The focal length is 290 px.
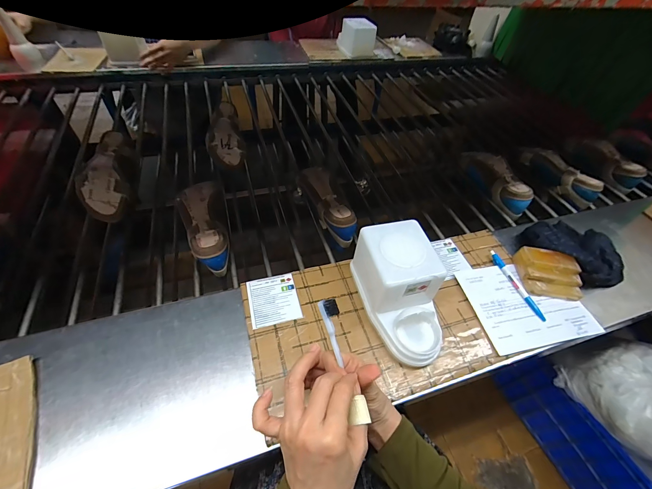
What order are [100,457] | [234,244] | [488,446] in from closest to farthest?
[100,457] → [234,244] → [488,446]

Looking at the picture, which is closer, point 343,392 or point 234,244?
point 343,392

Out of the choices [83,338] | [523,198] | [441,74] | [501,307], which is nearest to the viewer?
[83,338]

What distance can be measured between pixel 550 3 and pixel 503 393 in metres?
1.257

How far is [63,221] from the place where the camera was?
3.420ft

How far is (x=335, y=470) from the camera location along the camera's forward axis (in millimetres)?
232

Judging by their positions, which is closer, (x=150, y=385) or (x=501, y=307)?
(x=150, y=385)

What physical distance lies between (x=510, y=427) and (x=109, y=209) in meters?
1.449

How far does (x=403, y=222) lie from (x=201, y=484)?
3.539ft

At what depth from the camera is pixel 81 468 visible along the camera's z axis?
329 mm

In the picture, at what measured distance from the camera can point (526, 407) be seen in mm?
1054

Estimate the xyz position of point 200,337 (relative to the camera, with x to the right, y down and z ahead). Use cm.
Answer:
(-18.2, 13.6, 42.8)

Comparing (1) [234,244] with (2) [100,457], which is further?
(1) [234,244]

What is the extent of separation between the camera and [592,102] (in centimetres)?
104.8

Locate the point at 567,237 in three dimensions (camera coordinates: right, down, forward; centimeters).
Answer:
(47.8, -1.3, 57.9)

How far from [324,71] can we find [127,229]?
3.154 ft

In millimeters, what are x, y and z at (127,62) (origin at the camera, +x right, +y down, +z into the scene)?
(-662, -605, 996)

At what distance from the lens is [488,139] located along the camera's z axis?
0.943 meters

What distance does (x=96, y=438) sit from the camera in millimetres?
345

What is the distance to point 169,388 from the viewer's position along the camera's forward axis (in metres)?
0.384

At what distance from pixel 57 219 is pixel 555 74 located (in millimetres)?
1907

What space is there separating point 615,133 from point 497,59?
2.228ft

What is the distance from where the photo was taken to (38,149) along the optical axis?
952 millimetres
